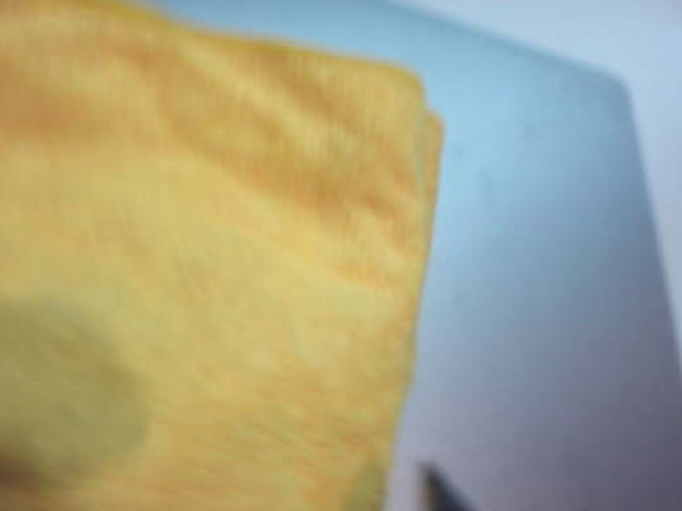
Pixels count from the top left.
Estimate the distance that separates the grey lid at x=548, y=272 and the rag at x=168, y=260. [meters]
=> In the real scene, the grey lid at x=548, y=272 and the rag at x=168, y=260 are separated by 0.126 m, point to point.
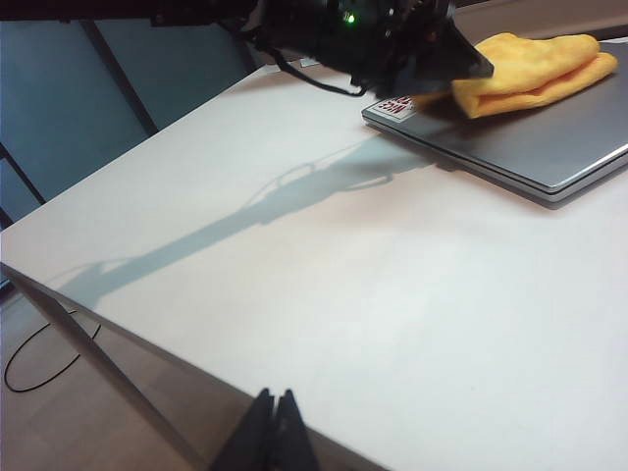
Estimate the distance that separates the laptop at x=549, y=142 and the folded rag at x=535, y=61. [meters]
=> In the real scene, the laptop at x=549, y=142 and the folded rag at x=535, y=61 are separated by 0.119 m, point to point.
